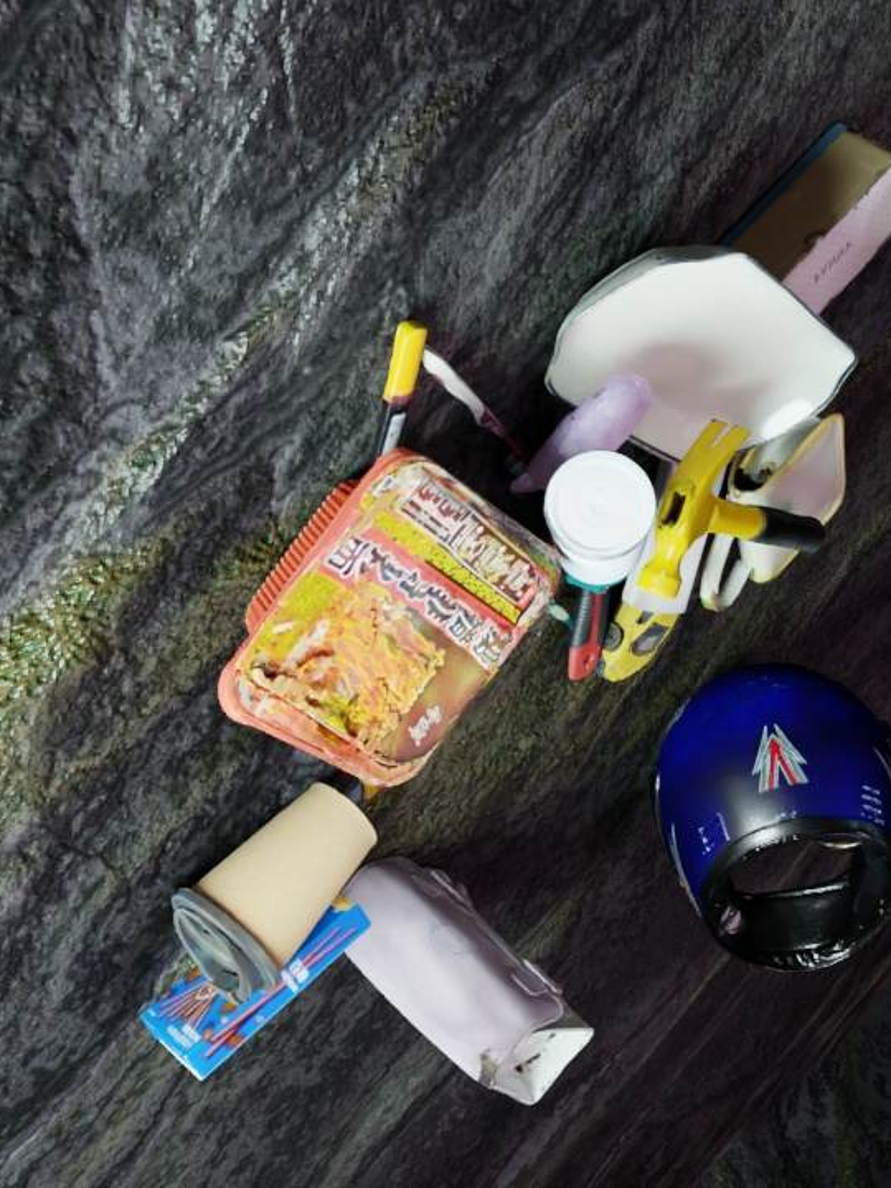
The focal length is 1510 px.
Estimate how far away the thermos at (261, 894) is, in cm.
103.5
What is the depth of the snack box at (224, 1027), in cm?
107.9
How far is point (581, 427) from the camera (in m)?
0.991
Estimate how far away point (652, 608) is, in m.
1.242
